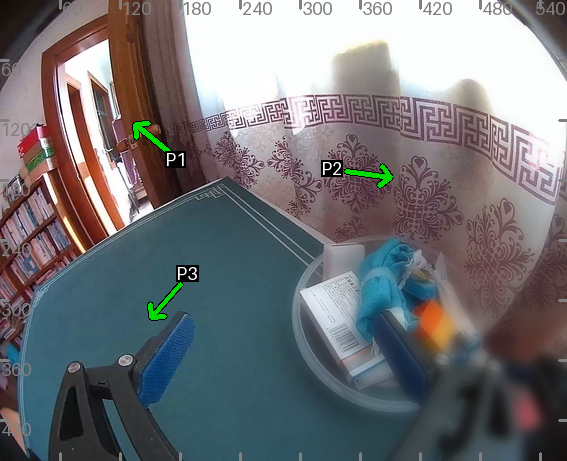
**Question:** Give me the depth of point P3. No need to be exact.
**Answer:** Around 26 cm.

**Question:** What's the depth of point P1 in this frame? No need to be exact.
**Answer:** Around 59 cm.

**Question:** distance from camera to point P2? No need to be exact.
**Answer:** Around 30 cm.

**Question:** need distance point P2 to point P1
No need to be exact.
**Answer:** Around 82 cm.

